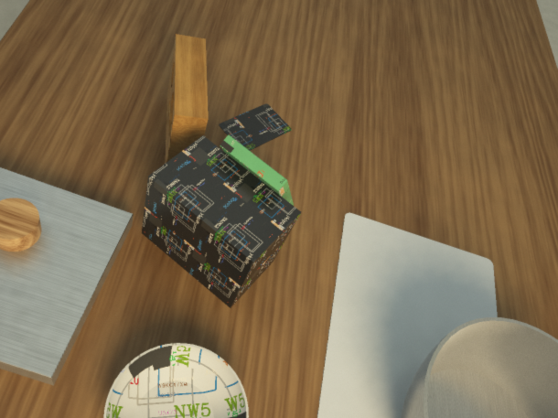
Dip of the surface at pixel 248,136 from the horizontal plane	0 deg
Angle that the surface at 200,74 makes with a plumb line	90 deg
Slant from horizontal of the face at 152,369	47 deg
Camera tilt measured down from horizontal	52 deg
